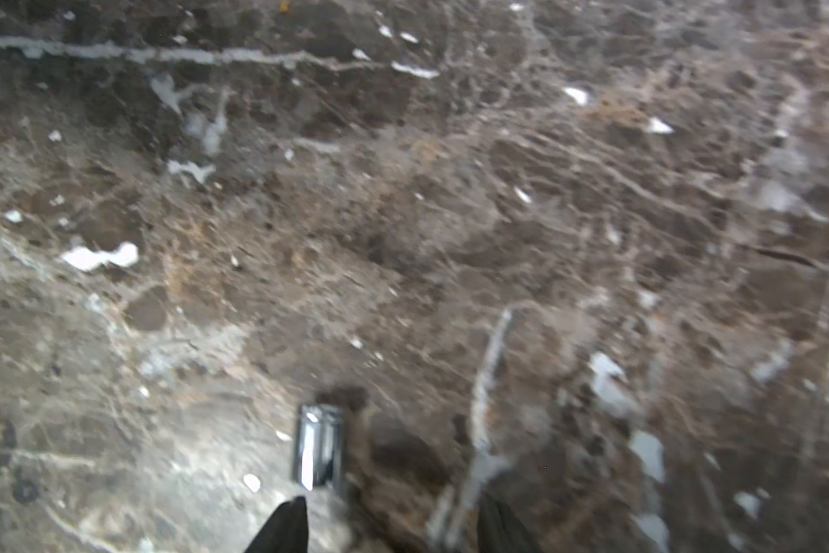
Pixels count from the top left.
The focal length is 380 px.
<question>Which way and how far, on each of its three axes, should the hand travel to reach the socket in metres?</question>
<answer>left: 0.020, then up: 0.005, then forward: 0.016</answer>
